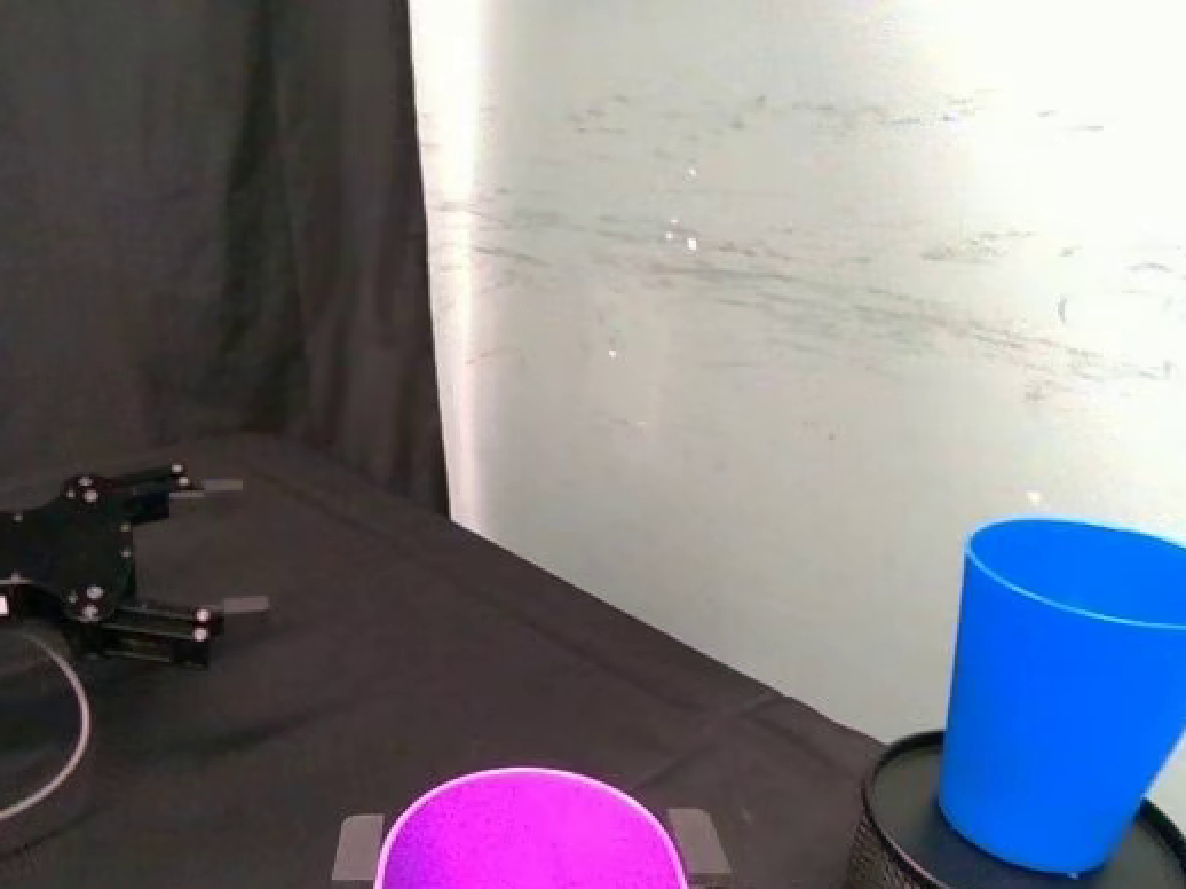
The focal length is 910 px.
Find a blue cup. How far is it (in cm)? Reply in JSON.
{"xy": [1074, 635], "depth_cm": 20.5}
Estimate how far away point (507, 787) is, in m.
0.16
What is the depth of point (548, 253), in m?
0.94
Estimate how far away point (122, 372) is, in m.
0.85
